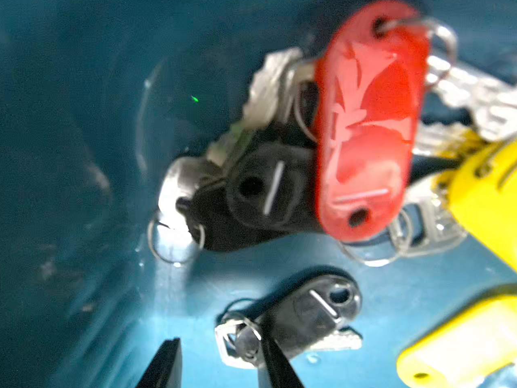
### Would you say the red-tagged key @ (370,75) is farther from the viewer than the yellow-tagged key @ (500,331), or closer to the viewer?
closer

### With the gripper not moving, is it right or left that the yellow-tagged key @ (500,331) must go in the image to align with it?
left

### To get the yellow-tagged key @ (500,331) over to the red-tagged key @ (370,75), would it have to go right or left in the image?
left

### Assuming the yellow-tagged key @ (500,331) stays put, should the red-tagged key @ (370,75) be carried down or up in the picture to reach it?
down

